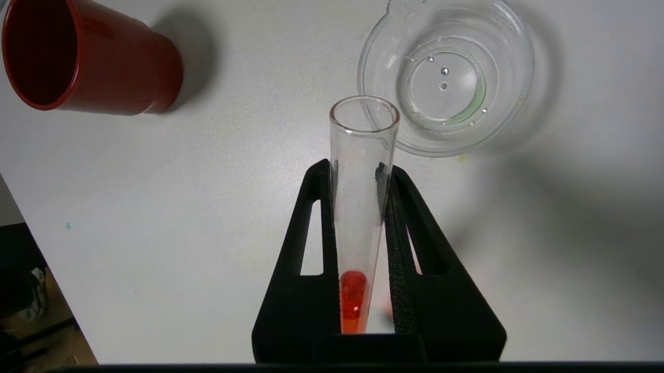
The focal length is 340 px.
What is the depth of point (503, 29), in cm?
19.9
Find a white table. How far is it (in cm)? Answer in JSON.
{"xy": [156, 207], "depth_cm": 31.8}
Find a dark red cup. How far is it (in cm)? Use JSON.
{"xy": [88, 57], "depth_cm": 20.9}
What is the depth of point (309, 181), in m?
0.121
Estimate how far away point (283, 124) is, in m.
0.261
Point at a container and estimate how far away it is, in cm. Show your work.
Location: (519, 93)
Opposite edges: (357, 79), (534, 79)
Size in pixels = 534 − 357 = 177 px
Physical size ≈ 10.8 cm
Depth = focal length × physical size ÷ size in pixels = 340 × 10.8 ÷ 177 = 20.7 cm
